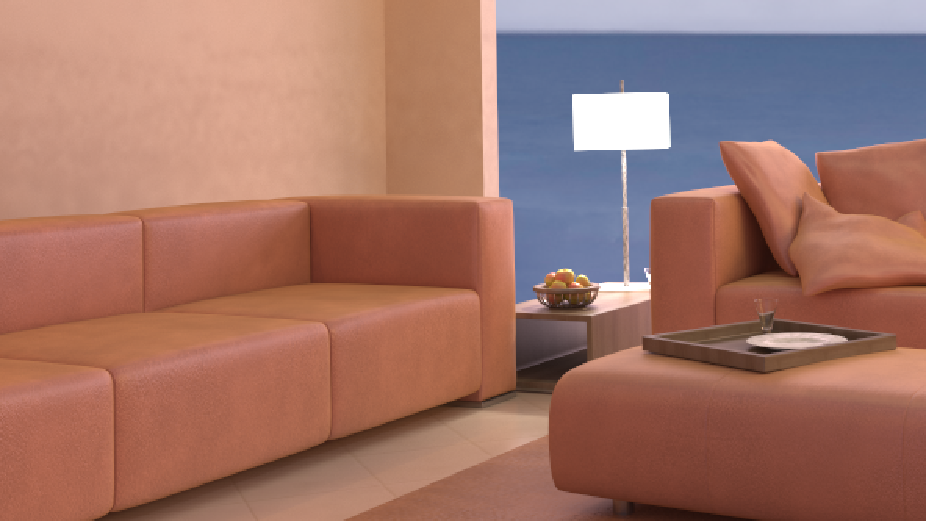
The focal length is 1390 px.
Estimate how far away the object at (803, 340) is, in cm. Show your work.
Endpoints: (747, 344), (847, 339)
Actual size: about 23.8 cm
Size in pixels = sqrt((847 - 747)^2 + (344 - 339)^2) = 100 px
Depth = focal length * actual size / size in pixels = 1390 * 23.8 / 100 = 330.8 cm
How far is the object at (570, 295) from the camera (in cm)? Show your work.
Endpoints: (533, 290), (599, 290)
Actual size: about 23.0 cm
Size in pixels = 599 - 533 = 66 px
Depth = focal length * actual size / size in pixels = 1390 * 23.0 / 66 = 484.4 cm
